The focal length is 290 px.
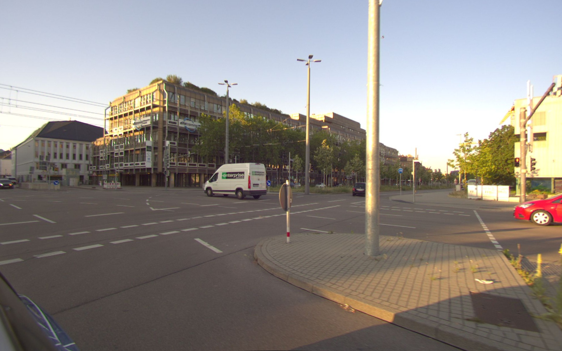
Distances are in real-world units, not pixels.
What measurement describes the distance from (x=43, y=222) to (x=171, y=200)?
11264 millimetres

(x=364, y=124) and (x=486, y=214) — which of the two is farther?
(x=486, y=214)

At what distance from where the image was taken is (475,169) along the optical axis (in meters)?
33.8

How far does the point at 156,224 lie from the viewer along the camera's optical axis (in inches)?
390

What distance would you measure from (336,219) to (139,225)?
25.3 ft

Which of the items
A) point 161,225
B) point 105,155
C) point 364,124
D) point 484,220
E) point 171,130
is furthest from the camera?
point 105,155

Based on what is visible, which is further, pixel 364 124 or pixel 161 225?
pixel 161 225

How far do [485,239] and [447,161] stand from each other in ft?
106

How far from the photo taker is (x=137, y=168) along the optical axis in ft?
200

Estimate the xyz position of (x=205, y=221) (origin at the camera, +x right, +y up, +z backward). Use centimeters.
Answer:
(-264, -170, -1094)

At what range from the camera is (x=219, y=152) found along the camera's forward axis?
6803 centimetres

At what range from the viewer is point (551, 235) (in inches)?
370

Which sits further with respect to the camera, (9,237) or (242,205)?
(242,205)

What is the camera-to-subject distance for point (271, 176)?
22.4 metres

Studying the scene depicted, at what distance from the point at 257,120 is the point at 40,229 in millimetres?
59812

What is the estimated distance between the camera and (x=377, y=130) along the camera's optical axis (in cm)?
515

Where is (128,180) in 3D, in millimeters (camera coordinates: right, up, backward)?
(-38480, -1460, -75621)

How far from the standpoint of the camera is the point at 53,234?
7.81m

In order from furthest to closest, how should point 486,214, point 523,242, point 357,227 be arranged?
point 486,214 > point 357,227 > point 523,242

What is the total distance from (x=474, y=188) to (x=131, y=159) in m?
63.5

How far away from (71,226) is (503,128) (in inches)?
3580

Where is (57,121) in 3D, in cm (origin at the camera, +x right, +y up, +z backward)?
(-1600, 374, -2131)

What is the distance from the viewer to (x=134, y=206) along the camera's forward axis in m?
16.4
